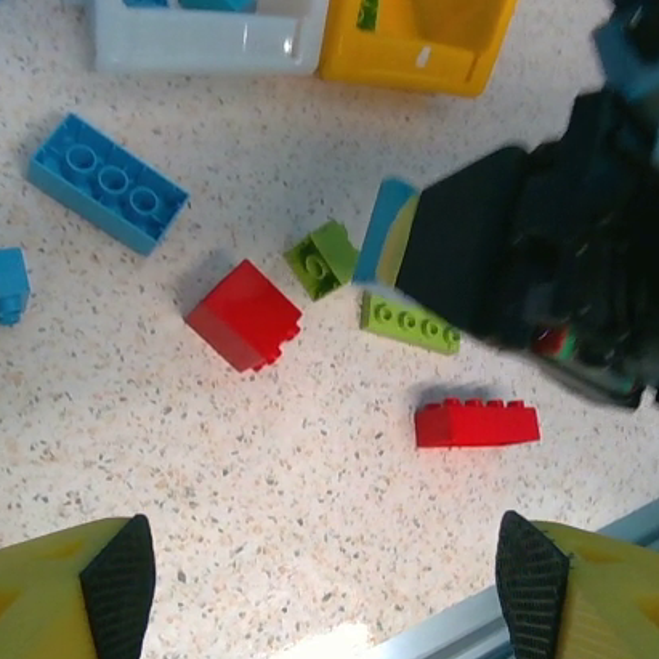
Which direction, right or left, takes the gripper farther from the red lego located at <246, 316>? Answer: Right.
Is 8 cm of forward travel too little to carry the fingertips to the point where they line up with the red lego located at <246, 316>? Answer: Yes.
